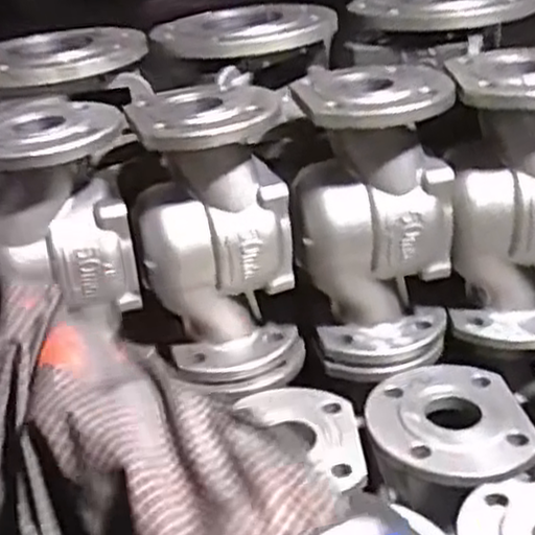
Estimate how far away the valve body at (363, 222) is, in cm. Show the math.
Edge pixels: (372, 64), (372, 382)
Physical size ≈ 32.6 cm
Size in the image = 382 - 64 = 318 px
Focal length ≈ 770 px
Distance from the camera = focal length · physical size / size in the image = 770 · 32.6 / 318 = 78.9 cm
